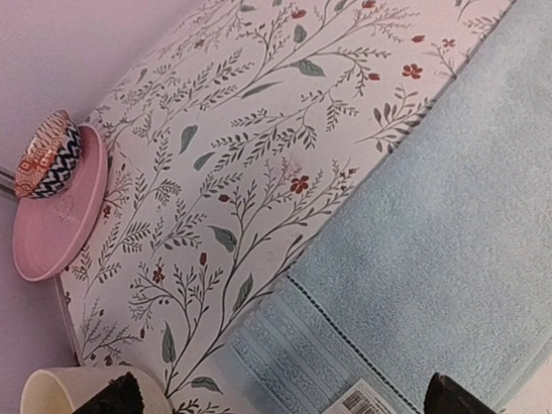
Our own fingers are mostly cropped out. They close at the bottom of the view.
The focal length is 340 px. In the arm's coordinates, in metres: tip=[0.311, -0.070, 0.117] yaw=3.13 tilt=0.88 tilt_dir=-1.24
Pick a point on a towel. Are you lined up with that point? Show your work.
Towel: at (463, 257)
Going straight down, the gripper lands at: (355, 374)
Offset right in the image ≈ 0.070 m
Offset up in the image ≈ 0.063 m
Image right, in the arm's axes = (cos(yaw), sin(yaw)) = (cos(3.13), sin(3.13)) = (-1.000, 0.012)
Image up, in the arm's axes = (-sin(yaw), cos(yaw)) = (-0.012, -1.000)
Move = offset right × image right + offset up × image up = 0.070 × (-1.000, 0.012) + 0.063 × (-0.012, -1.000) = (-0.071, -0.062) m
New position = tip + move = (0.311, -0.070) + (-0.071, -0.062) = (0.240, -0.132) m
Distance to move = √((-0.071)² + (-0.062)²) = 0.094 m
Lined up (within 0.02 m)? 0.094 ≥ 0.02, so no
